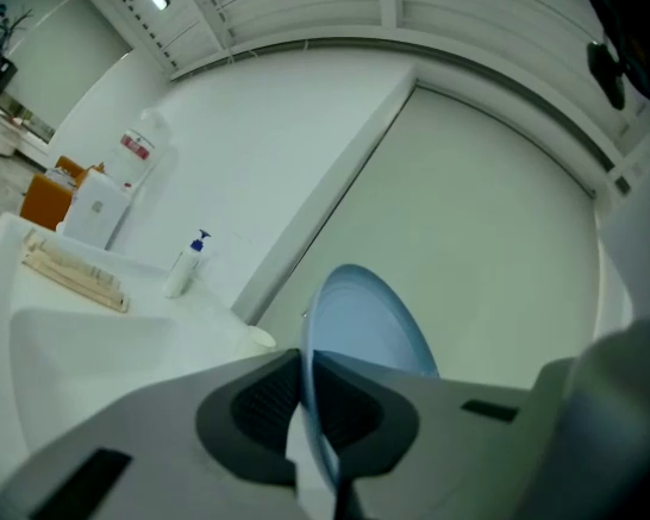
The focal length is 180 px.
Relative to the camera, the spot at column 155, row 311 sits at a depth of 27.4 centimetres.
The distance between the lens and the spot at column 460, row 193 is 64.6 centimetres.
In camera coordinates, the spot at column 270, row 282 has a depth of 55.8 centimetres.
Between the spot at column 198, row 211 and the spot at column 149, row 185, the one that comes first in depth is the spot at column 198, row 211.
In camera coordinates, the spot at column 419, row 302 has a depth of 54.1 centimetres.
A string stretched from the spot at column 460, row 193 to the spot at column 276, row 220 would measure 73.8 centimetres.
